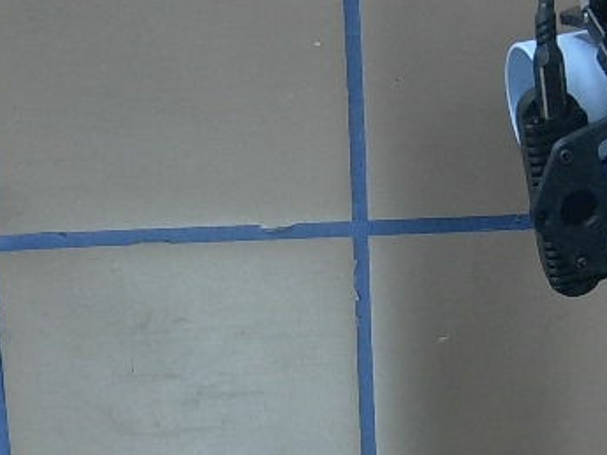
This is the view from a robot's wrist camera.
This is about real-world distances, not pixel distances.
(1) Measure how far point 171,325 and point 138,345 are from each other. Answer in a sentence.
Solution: Between point 171,325 and point 138,345, the distance is 25 millimetres.
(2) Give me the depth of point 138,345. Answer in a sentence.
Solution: The estimated depth of point 138,345 from the camera is 538 millimetres.
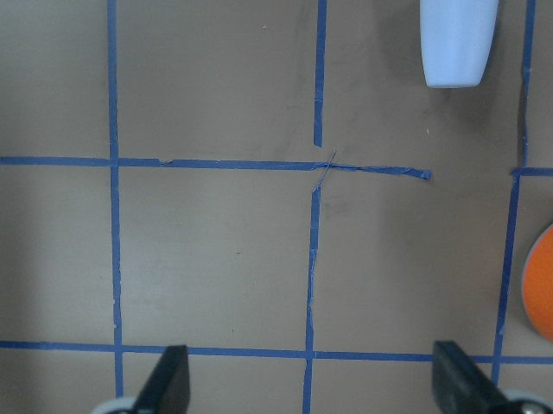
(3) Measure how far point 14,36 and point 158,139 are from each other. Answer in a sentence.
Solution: Between point 14,36 and point 158,139, the distance is 205 millimetres.
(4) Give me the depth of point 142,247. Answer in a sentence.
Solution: The estimated depth of point 142,247 from the camera is 493 millimetres.
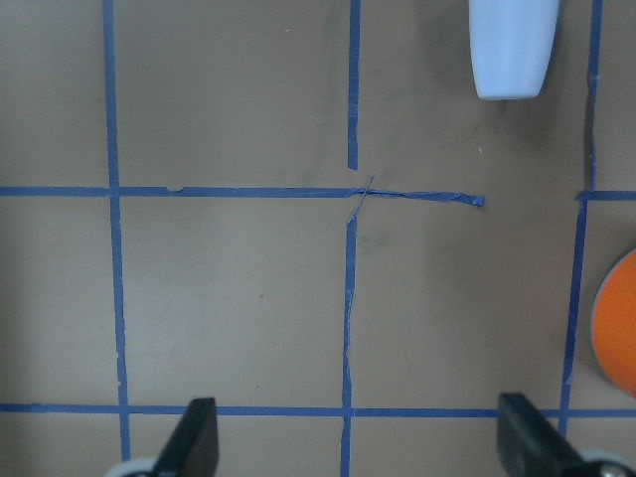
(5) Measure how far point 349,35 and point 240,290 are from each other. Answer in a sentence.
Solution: Between point 349,35 and point 240,290, the distance is 279 millimetres.
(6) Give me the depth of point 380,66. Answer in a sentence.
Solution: The estimated depth of point 380,66 from the camera is 455 millimetres.
